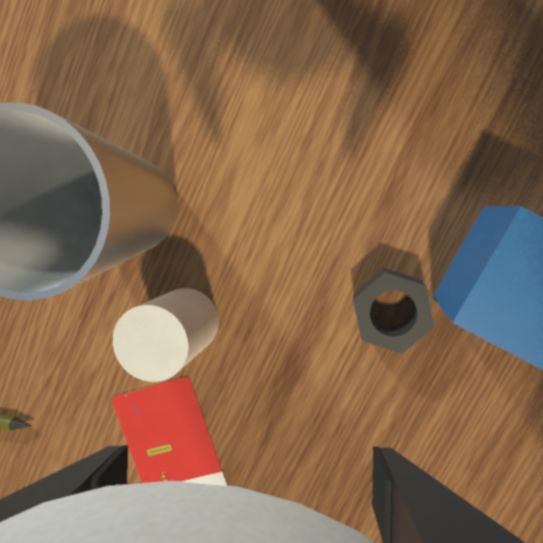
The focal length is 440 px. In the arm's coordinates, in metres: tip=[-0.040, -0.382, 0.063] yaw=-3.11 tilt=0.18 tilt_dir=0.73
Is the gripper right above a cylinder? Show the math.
Cylinder: pixel (164, 333)
Where the gripper would land: (314, 323)
Offset right in the picture ≈ -0.069 m
Offset up in the picture ≈ 0.004 m
Picture right, in the arm's axes = (cos(yaw), sin(yaw)) = (cos(-3.11), sin(-3.11)) = (-1.000, -0.032)
Picture up, in the arm's axes = (-sin(yaw), cos(yaw)) = (0.032, -1.000)
Move = offset right × picture right + offset up × picture up = -0.069 × (-1.000, -0.032) + 0.004 × (0.032, -1.000) = (0.069, -0.002) m
Goal = tip + move = (-0.040, -0.382) + (0.069, -0.002) = (0.029, -0.384) m
Distance to move = √(0.069² + (-0.002)²) = 0.069 m
Lined up (within 0.02 m)? 0.069 ≥ 0.02, so no
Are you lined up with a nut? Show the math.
Nut: pixel (403, 330)
Where the gripper would land: (314, 323)
Offset right in the picture ≈ 0.050 m
Offset up in the picture ≈ 0.002 m
Picture right, in the arm's axes = (cos(yaw), sin(yaw)) = (cos(-3.11), sin(-3.11)) = (-1.000, -0.032)
Picture up, in the arm's axes = (-sin(yaw), cos(yaw)) = (0.032, -1.000)
Move = offset right × picture right + offset up × picture up = 0.050 × (-1.000, -0.032) + 0.002 × (0.032, -1.000) = (-0.050, -0.004) m
Goal = tip + move = (-0.040, -0.382) + (-0.050, -0.004) = (-0.090, -0.386) m
Distance to move = √((-0.050)² + (-0.004)²) = 0.050 m
Lined up (within 0.02 m)? 0.050 ≥ 0.02, so no
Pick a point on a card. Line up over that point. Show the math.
Card: pixel (168, 434)
Where the gripper would land: (314, 323)
Offset right in the picture ≈ -0.089 m
Offset up in the picture ≈ -0.074 m
Picture right, in the arm's axes = (cos(yaw), sin(yaw)) = (cos(-3.11), sin(-3.11)) = (-1.000, -0.032)
Picture up, in the arm's axes = (-sin(yaw), cos(yaw)) = (0.032, -1.000)
Move = offset right × picture right + offset up × picture up = -0.089 × (-1.000, -0.032) + (-0.074) × (0.032, -1.000) = (0.087, 0.077) m
Goal = tip + move = (-0.040, -0.382) + (0.087, 0.077) = (0.047, -0.305) m
Distance to move = √(0.087² + 0.077²) = 0.116 m
Lined up to begin with (within 0.02 m)? 0.116 ≥ 0.02, so no
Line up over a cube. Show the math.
Cube: pixel (535, 288)
Where the gripper would land: (314, 323)
Offset right in the picture ≈ 0.099 m
Offset up in the picture ≈ 0.036 m
Picture right, in the arm's axes = (cos(yaw), sin(yaw)) = (cos(-3.11), sin(-3.11)) = (-1.000, -0.032)
Picture up, in the arm's axes = (-sin(yaw), cos(yaw)) = (0.032, -1.000)
Move = offset right × picture right + offset up × picture up = 0.099 × (-1.000, -0.032) + 0.036 × (0.032, -1.000) = (-0.098, -0.039) m
Goal = tip + move = (-0.040, -0.382) + (-0.098, -0.039) = (-0.138, -0.421) m
Distance to move = √((-0.098)² + (-0.039)²) = 0.105 m
Lined up to begin with (within 0.02 m)? 0.105 ≥ 0.02, so no
